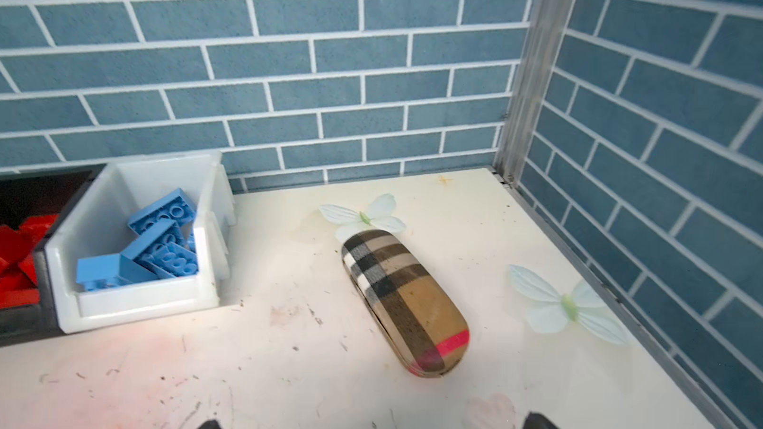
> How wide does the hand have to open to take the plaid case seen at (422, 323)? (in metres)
about 0.06 m
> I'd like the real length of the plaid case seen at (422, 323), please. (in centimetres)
about 16 cm
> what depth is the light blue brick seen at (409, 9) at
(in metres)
about 0.39 m
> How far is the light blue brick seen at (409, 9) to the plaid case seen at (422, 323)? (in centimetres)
about 35 cm
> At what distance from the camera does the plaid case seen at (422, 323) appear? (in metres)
about 0.26 m
